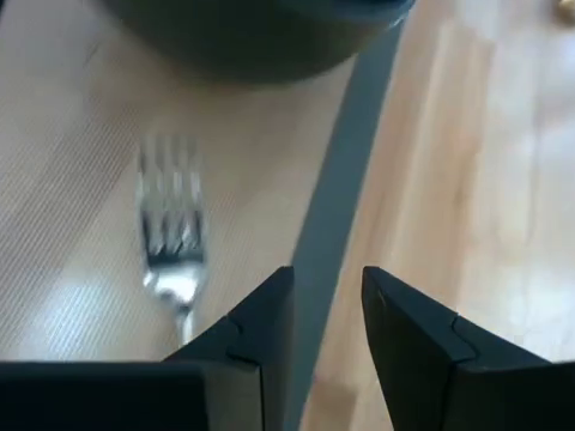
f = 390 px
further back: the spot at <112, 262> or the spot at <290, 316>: the spot at <112, 262>
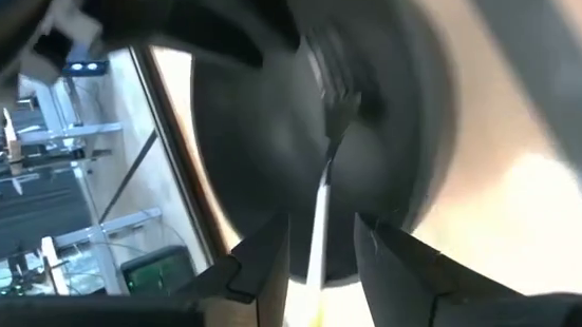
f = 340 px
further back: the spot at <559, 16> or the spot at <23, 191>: the spot at <23, 191>
